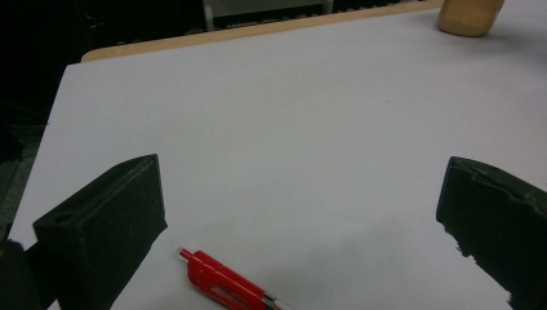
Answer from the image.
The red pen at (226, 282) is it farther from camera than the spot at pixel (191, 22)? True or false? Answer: false
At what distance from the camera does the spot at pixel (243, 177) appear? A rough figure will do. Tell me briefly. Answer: 203mm or so.
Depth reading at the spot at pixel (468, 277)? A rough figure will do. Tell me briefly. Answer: 149mm or so.
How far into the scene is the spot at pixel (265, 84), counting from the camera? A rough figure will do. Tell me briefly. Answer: Somewhere near 298mm.
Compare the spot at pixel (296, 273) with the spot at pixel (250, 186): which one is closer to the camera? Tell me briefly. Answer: Looks like the spot at pixel (296, 273).
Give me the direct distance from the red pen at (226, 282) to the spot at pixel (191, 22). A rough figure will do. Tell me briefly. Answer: Roughly 1791mm in a straight line.
